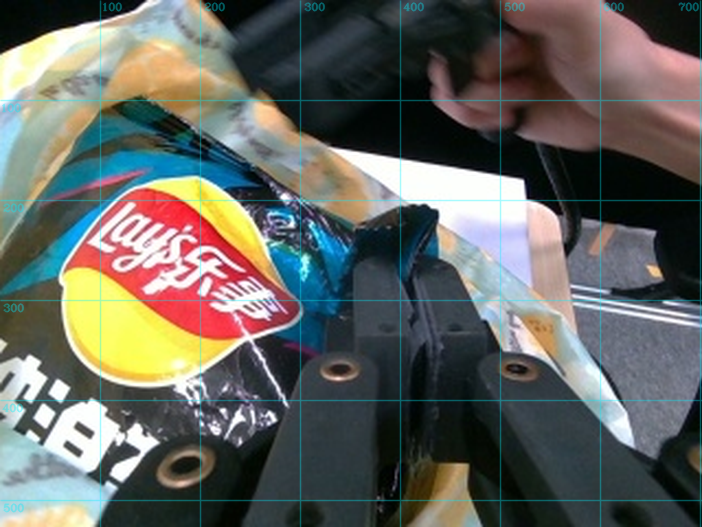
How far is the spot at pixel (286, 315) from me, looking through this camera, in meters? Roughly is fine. 0.14
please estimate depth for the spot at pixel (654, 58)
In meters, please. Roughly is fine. 0.21
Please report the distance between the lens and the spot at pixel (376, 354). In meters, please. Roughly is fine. 0.08
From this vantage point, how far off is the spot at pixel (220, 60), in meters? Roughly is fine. 0.19
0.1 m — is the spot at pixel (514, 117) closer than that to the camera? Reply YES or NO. NO
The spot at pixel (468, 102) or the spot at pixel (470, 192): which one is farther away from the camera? spot at pixel (470, 192)
